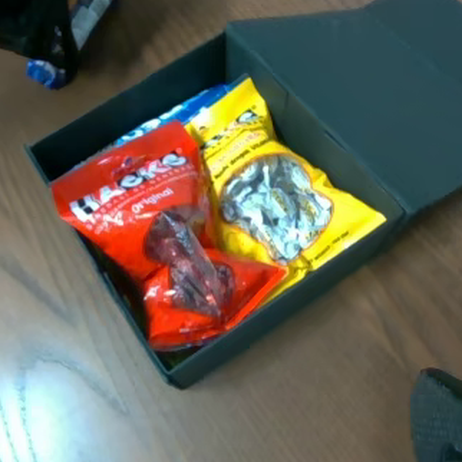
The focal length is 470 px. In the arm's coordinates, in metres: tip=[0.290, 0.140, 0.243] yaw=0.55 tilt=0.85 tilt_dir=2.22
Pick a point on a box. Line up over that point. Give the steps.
Box: at (412, 101)
Where the gripper would land: (214, 432)
Gap right in the image ≈ 0.165 m
Gap up in the image ≈ 0.246 m
Image right, in the arm's axes = (cos(yaw), sin(yaw)) = (cos(0.55), sin(0.55)) = (0.853, 0.523)
Image up, in the arm's axes = (-sin(yaw), cos(yaw)) = (-0.523, 0.853)
Move = gap right × image right + gap up × image up = 0.165 × (0.853, 0.523) + 0.246 × (-0.523, 0.853) = (0.012, 0.296) m
New position = tip + move = (0.290, 0.140) + (0.012, 0.296) = (0.302, 0.436) m
Distance to move = √(0.012² + 0.296²) = 0.296 m
Already lined up (within 0.02 m)? 0.296 ≥ 0.02, so no
